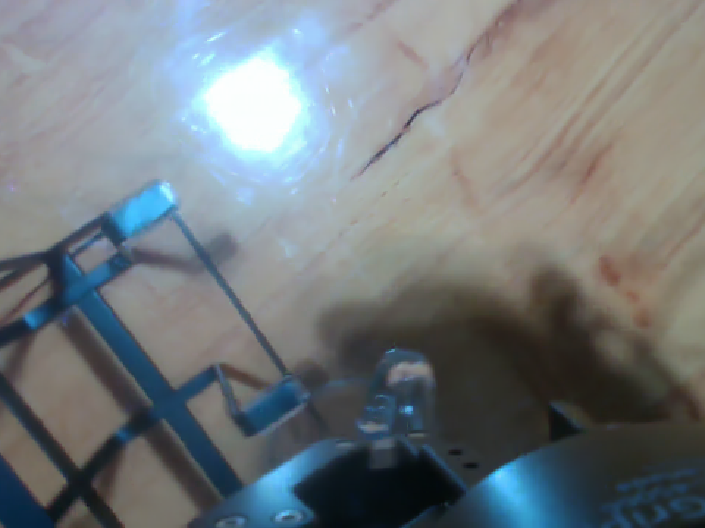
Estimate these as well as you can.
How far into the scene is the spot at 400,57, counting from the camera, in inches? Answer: It's 14.0 in away.
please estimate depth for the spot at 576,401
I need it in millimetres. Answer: It's roughly 385 mm from the lens.
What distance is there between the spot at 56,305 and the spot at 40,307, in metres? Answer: I'd say 0.008 m.
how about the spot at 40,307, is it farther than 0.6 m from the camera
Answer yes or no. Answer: No.
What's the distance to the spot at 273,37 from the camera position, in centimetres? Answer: It's roughly 34.9 cm from the lens.
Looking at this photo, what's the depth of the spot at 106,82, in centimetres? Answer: 34.3 cm, roughly.
